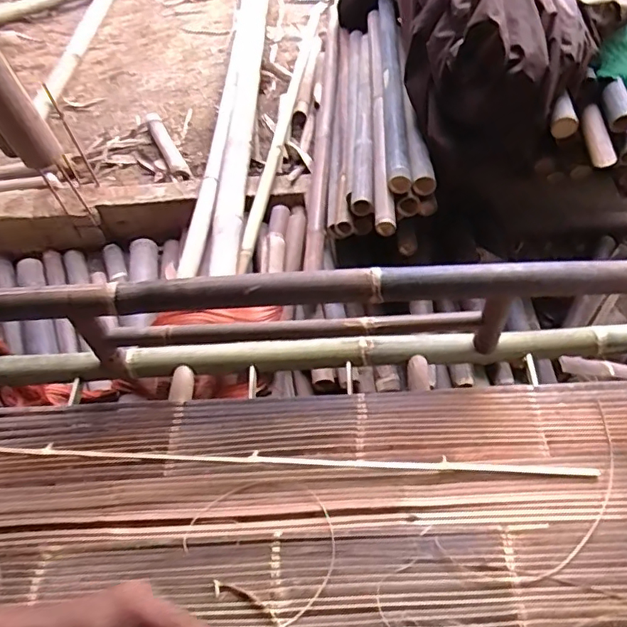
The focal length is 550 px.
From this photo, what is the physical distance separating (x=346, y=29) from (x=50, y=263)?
1350mm

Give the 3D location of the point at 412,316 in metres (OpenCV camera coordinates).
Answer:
(0.216, 0.006, 1.162)

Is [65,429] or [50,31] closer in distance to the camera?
[65,429]

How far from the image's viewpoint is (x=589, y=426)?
1084mm

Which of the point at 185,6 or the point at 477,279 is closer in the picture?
the point at 477,279

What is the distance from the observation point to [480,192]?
1541mm

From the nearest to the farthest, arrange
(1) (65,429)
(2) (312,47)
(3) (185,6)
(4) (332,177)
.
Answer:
1. (1) (65,429)
2. (4) (332,177)
3. (2) (312,47)
4. (3) (185,6)

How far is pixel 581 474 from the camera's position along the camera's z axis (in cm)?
102.9

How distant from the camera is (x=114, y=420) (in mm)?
1198

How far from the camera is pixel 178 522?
41.06 inches

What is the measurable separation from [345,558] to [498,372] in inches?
25.58

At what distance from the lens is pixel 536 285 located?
3.323ft

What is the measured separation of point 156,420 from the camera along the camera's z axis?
1.17 m

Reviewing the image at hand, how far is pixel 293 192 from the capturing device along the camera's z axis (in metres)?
1.74

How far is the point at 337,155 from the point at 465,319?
75.6cm

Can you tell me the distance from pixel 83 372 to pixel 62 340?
425 mm

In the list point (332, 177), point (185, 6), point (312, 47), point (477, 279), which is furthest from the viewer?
point (185, 6)

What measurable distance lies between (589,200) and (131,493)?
4.820 ft

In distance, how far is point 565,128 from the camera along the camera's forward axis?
4.129 feet

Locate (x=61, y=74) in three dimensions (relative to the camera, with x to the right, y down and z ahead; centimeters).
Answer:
(-76.9, -73.8, 172.8)

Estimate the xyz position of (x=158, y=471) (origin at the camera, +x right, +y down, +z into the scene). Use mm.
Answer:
(-299, 309, 1107)

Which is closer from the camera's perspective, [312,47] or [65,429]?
[65,429]

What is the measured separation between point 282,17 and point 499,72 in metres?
1.54
